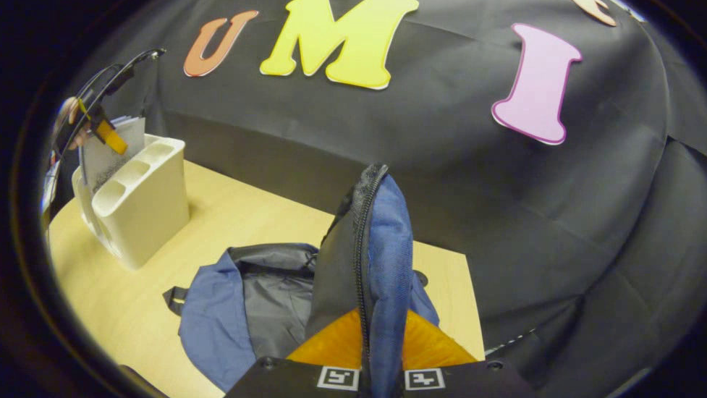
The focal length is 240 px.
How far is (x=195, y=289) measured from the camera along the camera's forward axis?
276 mm

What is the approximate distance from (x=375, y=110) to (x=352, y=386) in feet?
1.615

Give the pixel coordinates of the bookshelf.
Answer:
[139,208]

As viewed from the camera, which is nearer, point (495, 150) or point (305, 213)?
point (495, 150)

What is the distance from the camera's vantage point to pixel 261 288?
32.8cm

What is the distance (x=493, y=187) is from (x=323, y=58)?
49.1 cm

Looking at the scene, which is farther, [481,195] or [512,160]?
[481,195]

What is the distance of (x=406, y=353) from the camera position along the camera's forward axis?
83mm

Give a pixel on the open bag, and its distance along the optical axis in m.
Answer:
[247, 302], 0.296 m

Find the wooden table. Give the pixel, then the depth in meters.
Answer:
[239, 216], 0.517 meters

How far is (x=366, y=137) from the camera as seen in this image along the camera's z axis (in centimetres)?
48.4

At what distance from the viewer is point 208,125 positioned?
628 millimetres

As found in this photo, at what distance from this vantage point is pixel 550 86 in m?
0.283

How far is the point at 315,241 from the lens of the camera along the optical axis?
0.498 m

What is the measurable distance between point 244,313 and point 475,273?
52.1 centimetres

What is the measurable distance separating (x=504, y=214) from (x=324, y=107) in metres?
0.474

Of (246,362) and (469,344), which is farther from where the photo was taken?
(469,344)

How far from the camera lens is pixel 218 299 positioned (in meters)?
0.279

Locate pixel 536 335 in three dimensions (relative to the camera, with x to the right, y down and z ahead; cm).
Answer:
(56.5, 47.1, 45.5)

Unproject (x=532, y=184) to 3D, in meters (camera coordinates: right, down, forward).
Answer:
(0.358, -0.044, 0.385)
